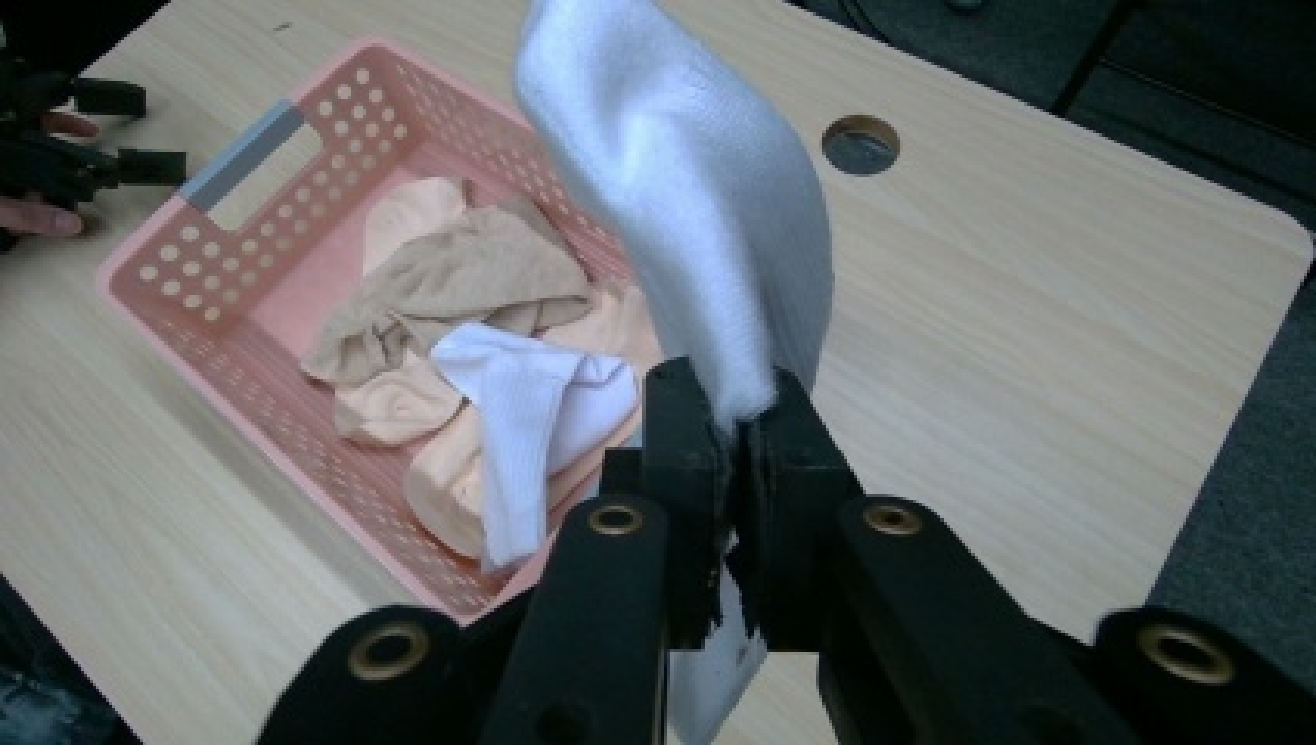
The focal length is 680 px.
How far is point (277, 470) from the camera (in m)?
0.387
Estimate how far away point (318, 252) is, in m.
0.438
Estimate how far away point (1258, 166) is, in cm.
109.9
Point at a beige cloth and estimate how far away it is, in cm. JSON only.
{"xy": [491, 271], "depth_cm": 38.8}
